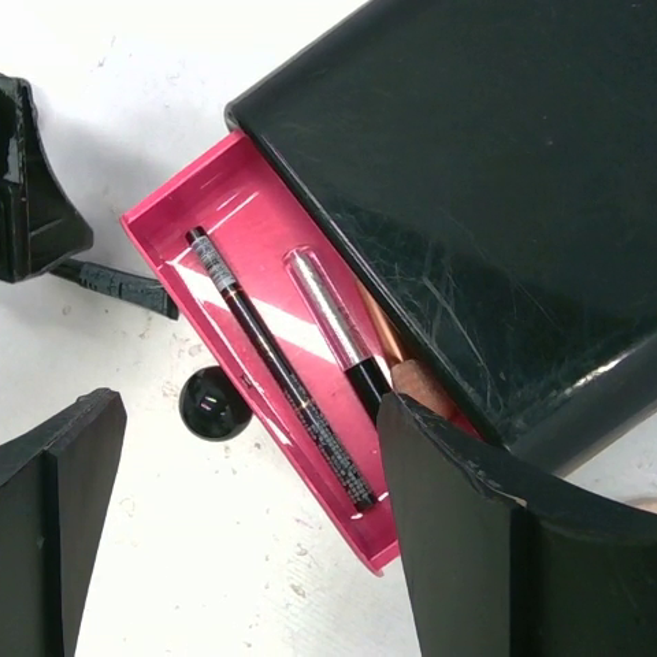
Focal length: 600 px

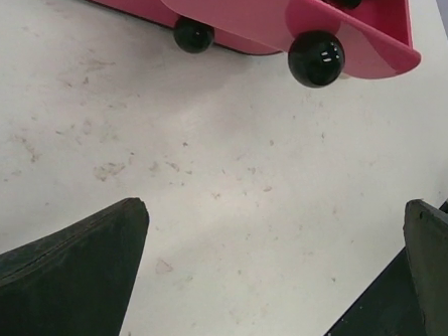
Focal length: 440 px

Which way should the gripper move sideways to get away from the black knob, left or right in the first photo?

right

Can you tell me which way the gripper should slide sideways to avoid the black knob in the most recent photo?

left

